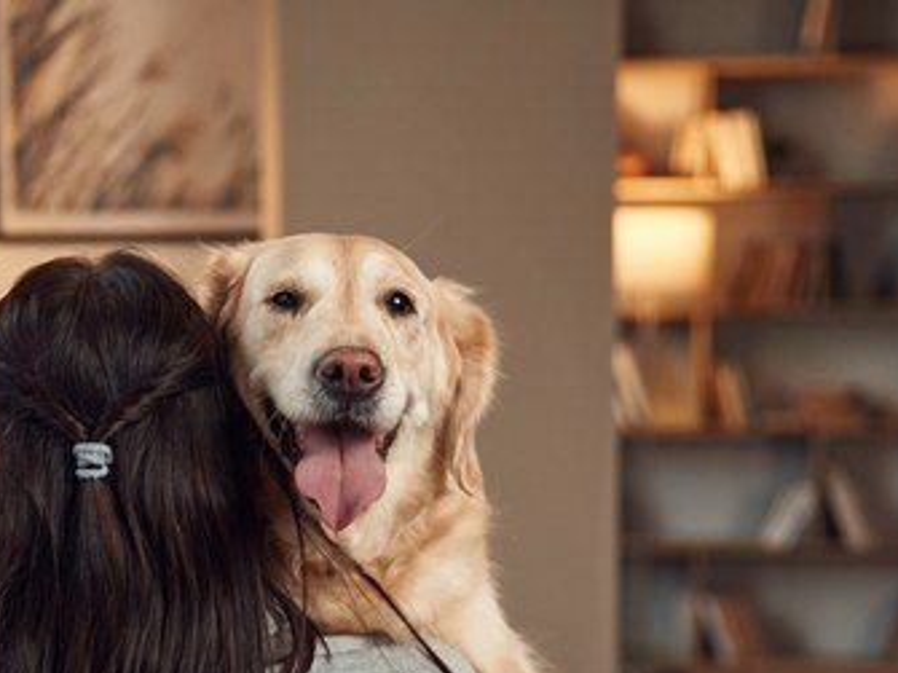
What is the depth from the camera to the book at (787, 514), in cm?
776.6
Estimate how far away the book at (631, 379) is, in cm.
776.2
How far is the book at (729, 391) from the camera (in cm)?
773.0
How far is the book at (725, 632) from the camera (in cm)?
779.3
